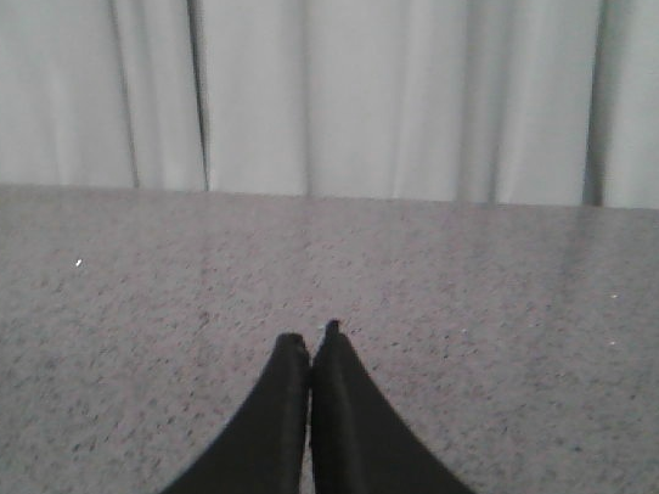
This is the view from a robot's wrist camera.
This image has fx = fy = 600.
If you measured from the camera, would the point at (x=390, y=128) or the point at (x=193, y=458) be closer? the point at (x=193, y=458)
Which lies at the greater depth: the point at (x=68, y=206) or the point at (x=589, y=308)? the point at (x=68, y=206)
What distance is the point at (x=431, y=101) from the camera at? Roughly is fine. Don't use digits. fifty-nine centimetres
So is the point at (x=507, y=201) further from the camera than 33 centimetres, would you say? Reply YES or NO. YES
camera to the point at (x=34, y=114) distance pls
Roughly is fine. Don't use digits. fifty-eight centimetres
